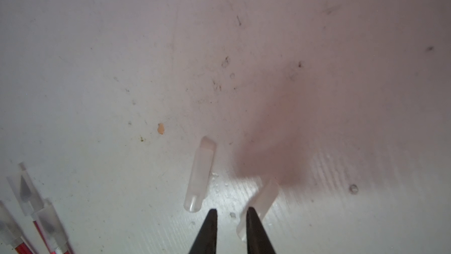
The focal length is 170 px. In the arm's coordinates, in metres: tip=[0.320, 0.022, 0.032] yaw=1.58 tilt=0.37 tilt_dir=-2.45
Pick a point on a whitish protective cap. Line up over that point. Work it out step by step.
Whitish protective cap: at (49, 222)
Spot straight below the gripper: (242, 193)
Gap right in the picture ≈ -0.198 m
Gap up in the picture ≈ -0.059 m
Picture right, in the arm's axes = (cos(yaw), sin(yaw)) = (cos(1.58), sin(1.58)) = (-0.009, 1.000)
Picture up, in the arm's axes = (-sin(yaw), cos(yaw)) = (-1.000, -0.009)
Move = gap right * picture right + gap up * picture up = -0.198 * (-0.009, 1.000) + (-0.059) * (-1.000, -0.009) = (0.061, -0.197) m
New position = tip + move = (0.320, 0.022) + (0.061, -0.197) = (0.381, -0.175) m
Length of the move = sqrt(0.061^2 + (-0.197)^2) = 0.206 m
Lined up before the move (within 0.02 m)? 0.206 >= 0.02, so no
